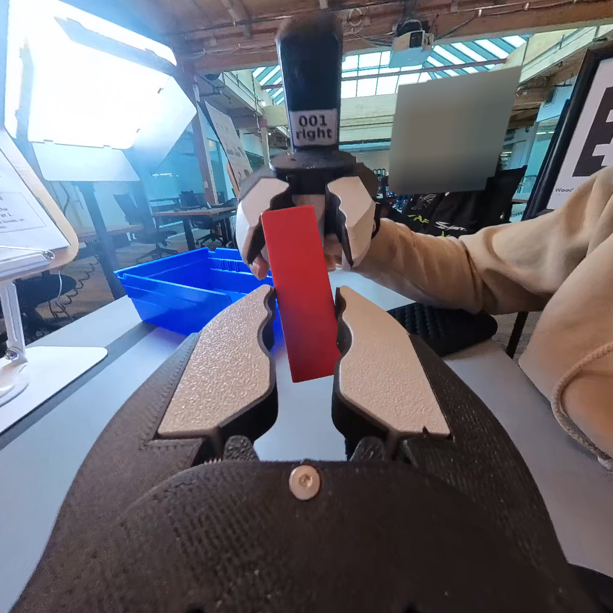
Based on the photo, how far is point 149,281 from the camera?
407 mm

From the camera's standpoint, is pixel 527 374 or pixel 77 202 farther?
pixel 77 202

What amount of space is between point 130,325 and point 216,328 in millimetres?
497

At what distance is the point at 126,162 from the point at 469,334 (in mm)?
800

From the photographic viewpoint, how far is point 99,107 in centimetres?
47.5

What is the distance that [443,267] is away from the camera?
14.56 inches

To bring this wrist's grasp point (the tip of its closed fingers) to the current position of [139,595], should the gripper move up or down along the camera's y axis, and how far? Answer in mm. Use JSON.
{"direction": "down", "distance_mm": 51}

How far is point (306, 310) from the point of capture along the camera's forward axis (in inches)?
5.33

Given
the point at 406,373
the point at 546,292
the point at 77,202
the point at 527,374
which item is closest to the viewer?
the point at 406,373

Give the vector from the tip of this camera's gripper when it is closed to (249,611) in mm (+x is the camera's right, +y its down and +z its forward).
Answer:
(-8, 52, -108)

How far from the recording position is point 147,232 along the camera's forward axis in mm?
3637

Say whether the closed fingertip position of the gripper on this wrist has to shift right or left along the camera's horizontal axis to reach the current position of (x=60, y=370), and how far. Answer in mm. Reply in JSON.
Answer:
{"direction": "left", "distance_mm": 349}

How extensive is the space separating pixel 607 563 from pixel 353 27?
5698 mm

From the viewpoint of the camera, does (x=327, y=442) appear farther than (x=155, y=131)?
No

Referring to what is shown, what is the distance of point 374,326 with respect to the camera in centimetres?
9.8

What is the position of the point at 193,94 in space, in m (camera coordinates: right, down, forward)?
(-2.007, -3.773, 4.573)

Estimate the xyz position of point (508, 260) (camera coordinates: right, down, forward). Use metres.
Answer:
(0.276, -0.063, 0.352)

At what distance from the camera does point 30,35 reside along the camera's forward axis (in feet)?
1.086

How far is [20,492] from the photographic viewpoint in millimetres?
218

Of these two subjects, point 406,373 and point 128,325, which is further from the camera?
point 128,325

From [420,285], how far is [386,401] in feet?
1.117

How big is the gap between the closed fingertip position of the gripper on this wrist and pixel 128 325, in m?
0.487

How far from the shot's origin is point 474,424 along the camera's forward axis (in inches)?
2.54

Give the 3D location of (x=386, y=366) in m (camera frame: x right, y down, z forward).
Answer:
(0.025, 0.019, 0.081)

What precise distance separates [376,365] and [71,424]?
36.1 centimetres

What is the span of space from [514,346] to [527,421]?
95.6 centimetres

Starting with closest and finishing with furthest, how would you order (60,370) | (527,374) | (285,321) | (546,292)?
1. (285,321)
2. (527,374)
3. (546,292)
4. (60,370)
